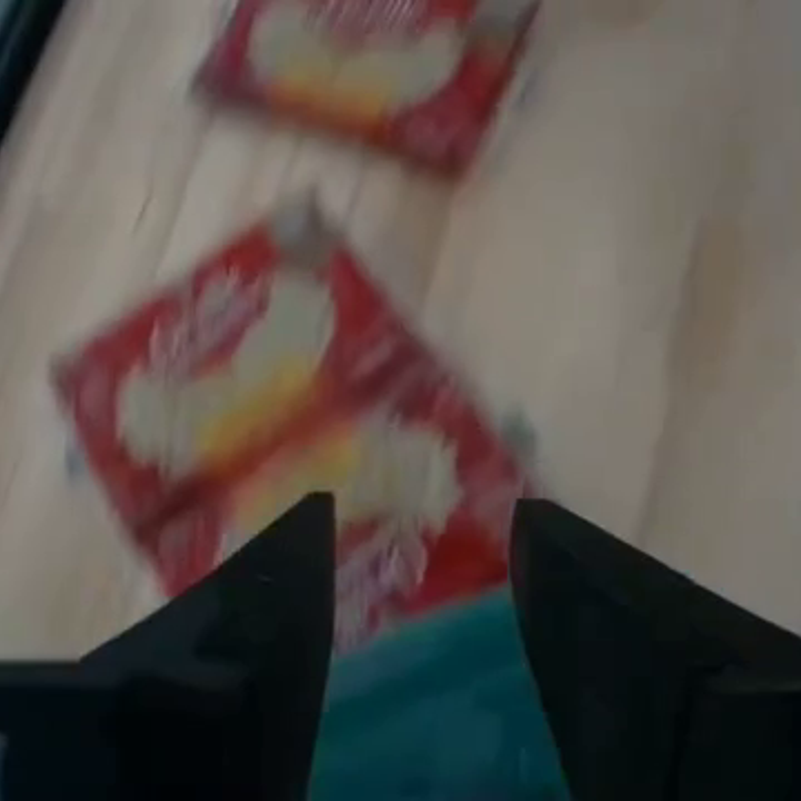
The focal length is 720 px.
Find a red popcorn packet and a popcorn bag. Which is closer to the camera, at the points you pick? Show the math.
Red popcorn packet: pixel (388, 70), depth ≈ 35.8 cm
Popcorn bag: pixel (259, 392), depth ≈ 31.8 cm
Depths: 31.8 < 35.8
Answer: popcorn bag
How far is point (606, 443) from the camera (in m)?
0.30
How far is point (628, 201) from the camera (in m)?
0.33
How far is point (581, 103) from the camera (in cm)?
34.7
